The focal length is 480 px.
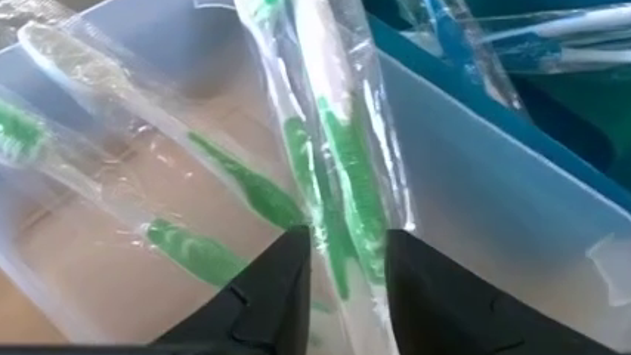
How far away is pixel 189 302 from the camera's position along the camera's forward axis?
0.170 meters

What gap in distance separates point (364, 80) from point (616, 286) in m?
0.101

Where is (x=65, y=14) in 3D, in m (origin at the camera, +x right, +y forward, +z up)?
(-0.073, 0.136, 0.047)

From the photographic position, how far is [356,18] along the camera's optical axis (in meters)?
0.164

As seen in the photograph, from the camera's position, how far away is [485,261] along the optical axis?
0.611ft

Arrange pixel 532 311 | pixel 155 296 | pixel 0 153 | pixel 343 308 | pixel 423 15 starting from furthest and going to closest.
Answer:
1. pixel 423 15
2. pixel 155 296
3. pixel 343 308
4. pixel 0 153
5. pixel 532 311

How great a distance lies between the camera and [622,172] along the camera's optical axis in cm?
22.9

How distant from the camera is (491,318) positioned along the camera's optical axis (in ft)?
0.217

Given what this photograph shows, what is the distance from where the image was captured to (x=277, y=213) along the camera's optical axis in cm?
15.1

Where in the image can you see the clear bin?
[554,224]

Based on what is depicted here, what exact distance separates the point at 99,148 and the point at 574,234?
0.149 meters

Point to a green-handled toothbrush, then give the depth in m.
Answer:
[350, 170], 0.150 m

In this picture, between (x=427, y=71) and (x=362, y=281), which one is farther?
(x=427, y=71)

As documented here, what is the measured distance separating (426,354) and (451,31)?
169 mm

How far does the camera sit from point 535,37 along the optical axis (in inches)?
8.41

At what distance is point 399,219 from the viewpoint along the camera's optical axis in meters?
0.148

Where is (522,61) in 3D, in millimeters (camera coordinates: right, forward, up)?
(94, 218, 53)

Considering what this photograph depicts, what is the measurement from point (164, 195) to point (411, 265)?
133mm

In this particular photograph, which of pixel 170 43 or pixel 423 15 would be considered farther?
pixel 423 15
